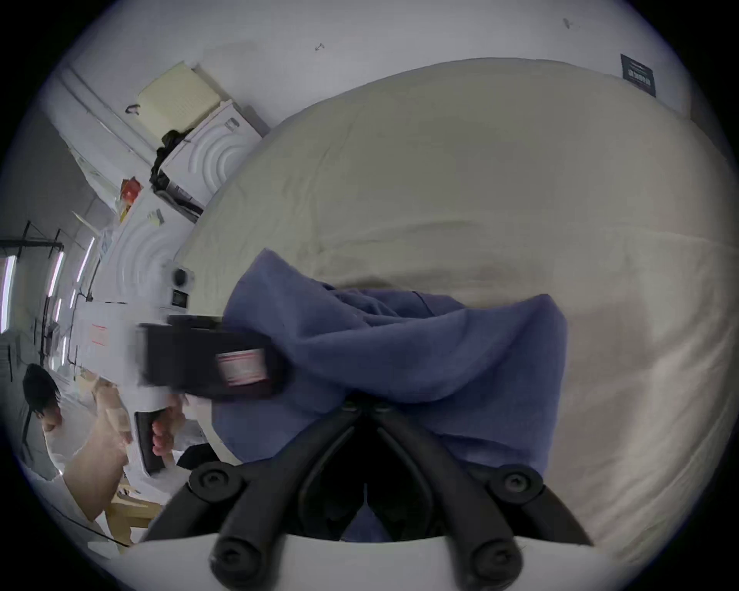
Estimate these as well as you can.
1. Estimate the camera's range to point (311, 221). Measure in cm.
Roughly 24.2cm
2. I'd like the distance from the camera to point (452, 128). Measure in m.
Roughly 0.206m
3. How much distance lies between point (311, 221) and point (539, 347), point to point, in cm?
Roughly 24.7cm
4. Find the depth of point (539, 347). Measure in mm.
Roughly 87mm
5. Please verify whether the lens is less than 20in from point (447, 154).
Yep
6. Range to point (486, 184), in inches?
Roughly 6.1in
